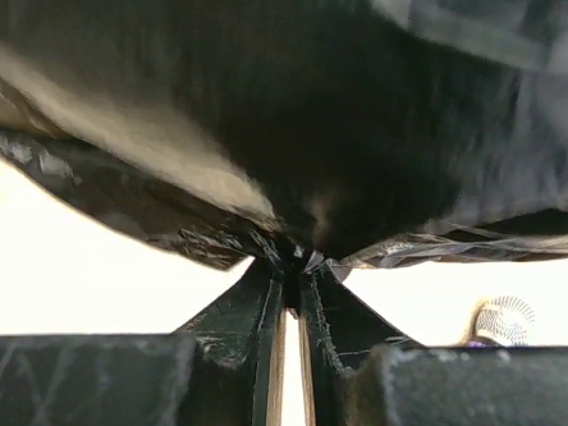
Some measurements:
What's the distance from my viewpoint to the spot at pixel (319, 312)? ~9 cm
the spot at pixel (471, 314) or the spot at pixel (174, 413) nearer to camera The spot at pixel (174, 413)
Is the spot at pixel (457, 271) in front of the spot at pixel (50, 308), as seen from the camera? No
how far is it the spot at pixel (319, 312) to the spot at pixel (471, 314) ~42 cm
Based on this photo, what's the distance between the spot at pixel (55, 259) and the spot at pixel (50, 308)? ~3 cm
What's the length of the vector from the spot at pixel (457, 271) to the spot at pixel (174, 413)? ~46 cm
distance from camera to the spot at pixel (55, 259)? ~32 cm
